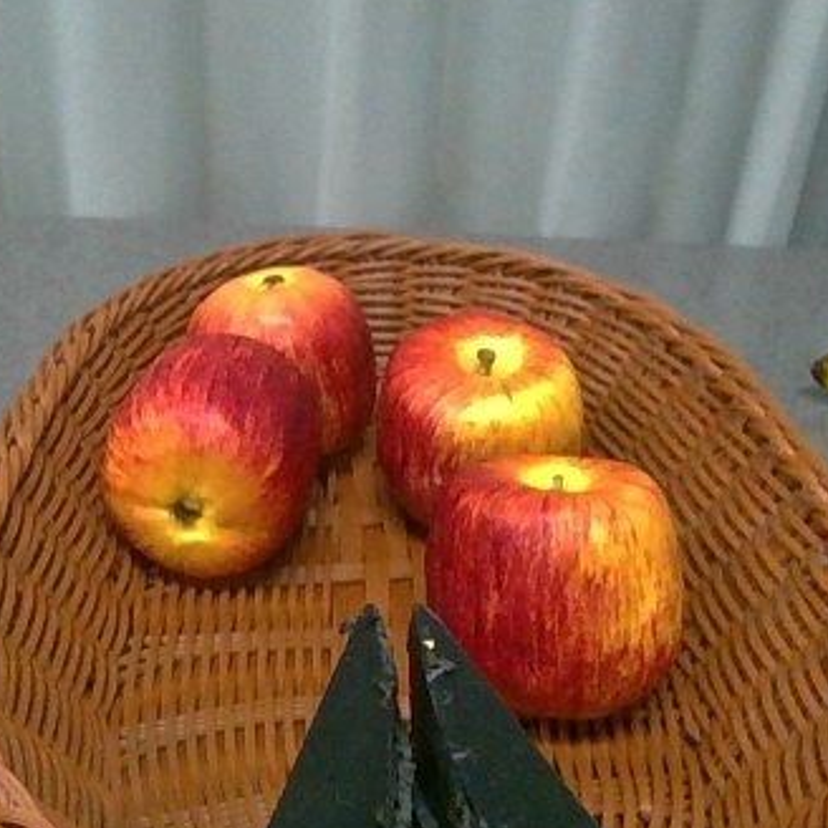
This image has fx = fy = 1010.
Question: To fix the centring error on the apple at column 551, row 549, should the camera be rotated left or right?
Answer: right

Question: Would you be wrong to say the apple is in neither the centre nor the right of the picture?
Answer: yes

